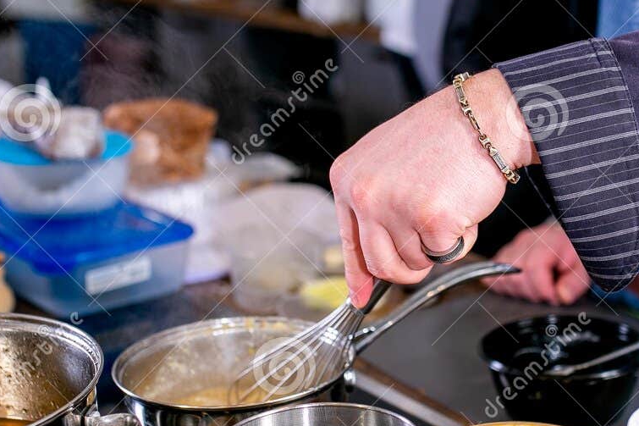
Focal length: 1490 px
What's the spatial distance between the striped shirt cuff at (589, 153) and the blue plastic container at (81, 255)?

0.59 m

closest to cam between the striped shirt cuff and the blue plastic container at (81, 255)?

the striped shirt cuff

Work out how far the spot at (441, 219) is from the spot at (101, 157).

0.62 m

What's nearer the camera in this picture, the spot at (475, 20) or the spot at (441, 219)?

the spot at (441, 219)

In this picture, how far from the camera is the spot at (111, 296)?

1.37 m

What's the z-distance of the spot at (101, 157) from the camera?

1.41 m

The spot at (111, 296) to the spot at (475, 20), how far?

0.63 m

